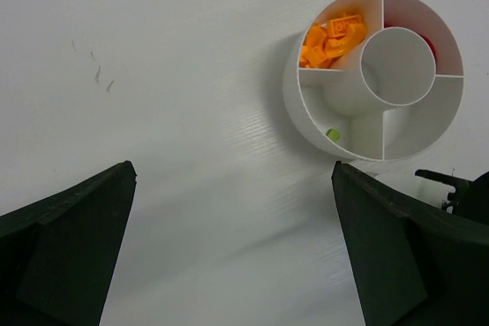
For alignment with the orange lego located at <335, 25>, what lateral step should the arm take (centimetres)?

right by 9 centimetres

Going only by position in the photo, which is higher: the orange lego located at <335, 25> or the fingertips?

the orange lego located at <335, 25>

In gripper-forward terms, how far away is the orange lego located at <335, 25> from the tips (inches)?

8 inches

